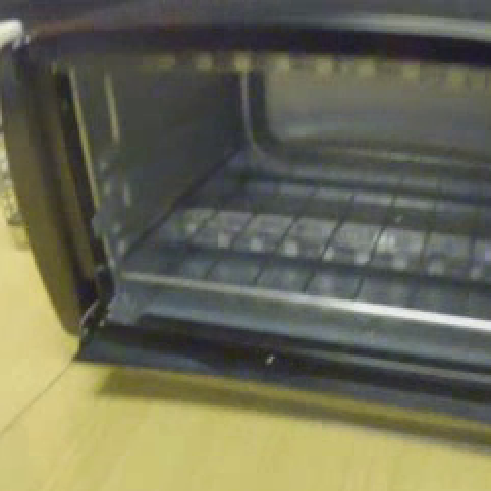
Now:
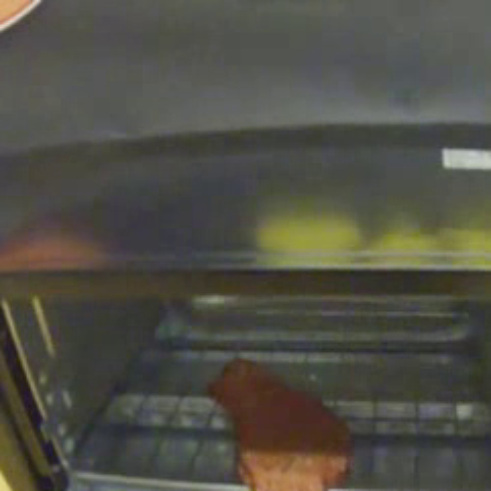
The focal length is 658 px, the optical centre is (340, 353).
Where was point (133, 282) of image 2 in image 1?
[228, 39]
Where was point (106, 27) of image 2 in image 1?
out of view
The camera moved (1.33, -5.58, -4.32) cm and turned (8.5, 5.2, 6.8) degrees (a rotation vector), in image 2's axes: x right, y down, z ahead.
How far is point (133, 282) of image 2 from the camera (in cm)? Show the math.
Same point in image 1: (228, 39)
Lens distortion: too large to triangulate
Estimated depth ≈ 26.0 cm
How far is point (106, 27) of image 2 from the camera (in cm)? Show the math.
Same point in image 1: out of view, so can't triangulate
Estimated depth ≈ 54.8 cm
